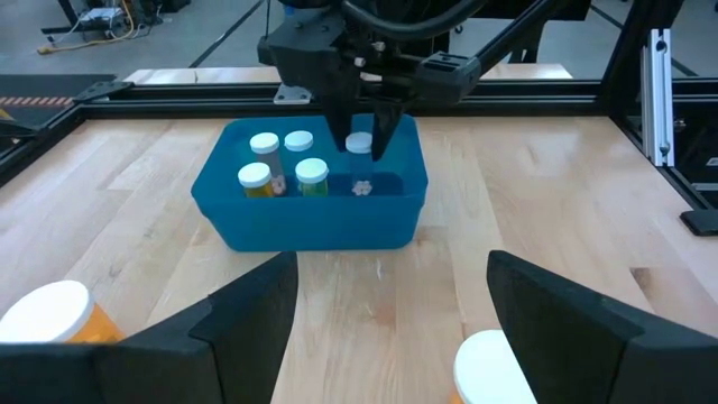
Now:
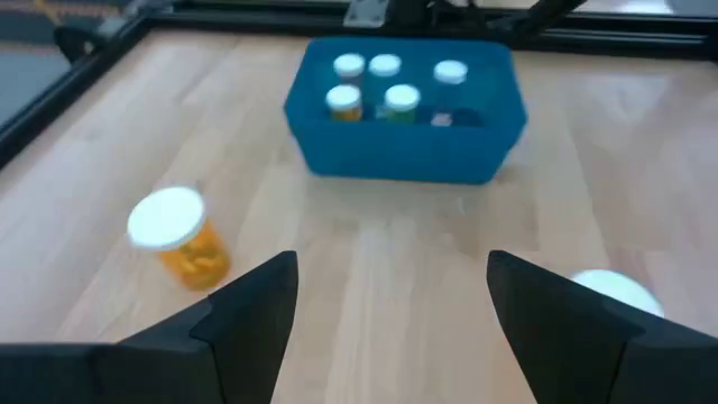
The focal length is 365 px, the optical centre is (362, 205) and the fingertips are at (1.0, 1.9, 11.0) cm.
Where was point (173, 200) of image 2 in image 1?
[58, 293]
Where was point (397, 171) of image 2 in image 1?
[314, 241]
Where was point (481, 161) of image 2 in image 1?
[394, 226]
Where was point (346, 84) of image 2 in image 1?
[258, 161]
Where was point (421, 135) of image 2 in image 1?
[333, 205]
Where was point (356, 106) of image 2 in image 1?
[268, 181]
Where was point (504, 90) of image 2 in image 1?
[413, 155]
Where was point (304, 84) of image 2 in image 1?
[218, 164]
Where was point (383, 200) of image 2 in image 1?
[302, 271]
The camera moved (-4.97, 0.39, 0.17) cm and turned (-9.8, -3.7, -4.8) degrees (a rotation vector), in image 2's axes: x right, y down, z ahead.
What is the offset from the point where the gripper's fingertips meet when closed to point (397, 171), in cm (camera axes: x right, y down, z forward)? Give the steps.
Match in image 1: (314, 241)
Lens distortion: small
Corrected for the turn = (314, 241) rotated by (9.8, 3.7, 4.8) degrees = (338, 175)
Disparity in x = 338 − 397 = -59 px
Pixels from centre = 338 − 362 = -24 px
Depth = (focal length × move right − pixels from centre × move ahead) / disparity = (365 × (-4.97) − (-24) × 0.17) / (-59) = (-1814.05 − (-4.08)) / (-59) = -1809.97 / (-59) = 30.7 cm
Right of the camera = (x − centre x) × depth / focal length = (397 − 362) × 30.7 / 365 = 2.9 cm
Down from the camera = (y − centre y) × depth / focal length = (171 − 205) × 30.7 / 365 = -2.9 cm
Offset = (right, down, depth) − fingertips = (2.9, -2.9, 30.7) − (1.0, 1.9, 11.0) = (1.9, -4.8, 19.7) cm
If I closed now, would that point be between the fingertips? no
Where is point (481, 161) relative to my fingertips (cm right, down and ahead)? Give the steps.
Match in image 1: (394, 226)
Lens distortion: small
Corrected for the turn = (394, 226) rotated by (9.8, 3.7, 4.8) degrees = (419, 167)
Disparity in x = 419 − 481 = -62 px
Pixels from centre = 419 − 362 = 57 px
Depth = (focal length × move right − pixels from centre × move ahead) / disparity = (365 × (-4.97) − 57 × 0.17) / (-62) = (-1814.05 − 9.69) / (-62) = -1823.74 / (-62) = 29.4 cm
Right of the camera = (x − centre x) × depth / focal length = (481 − 362) × 29.4 / 365 = 9.6 cm
Down from the camera = (y − centre y) × depth / focal length = (161 − 205) × 29.4 / 365 = -3.5 cm
Offset = (right, down, depth) − fingertips = (9.6, -3.5, 29.4) − (1.0, 1.9, 11.0) = (8.6, -5.4, 18.4) cm
If I closed now, would that point be between the fingertips? no
